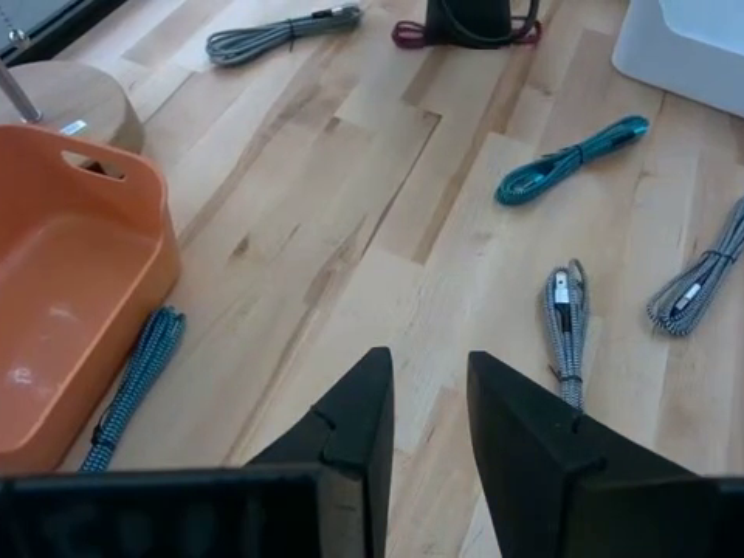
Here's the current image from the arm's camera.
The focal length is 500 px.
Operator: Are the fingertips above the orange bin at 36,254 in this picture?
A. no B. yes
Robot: A
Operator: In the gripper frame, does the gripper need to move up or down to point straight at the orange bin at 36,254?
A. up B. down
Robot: B
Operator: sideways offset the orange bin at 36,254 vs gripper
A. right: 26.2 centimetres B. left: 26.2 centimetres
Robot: B
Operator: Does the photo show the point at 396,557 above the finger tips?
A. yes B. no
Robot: B
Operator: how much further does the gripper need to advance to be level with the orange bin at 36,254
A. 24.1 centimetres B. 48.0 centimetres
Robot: A
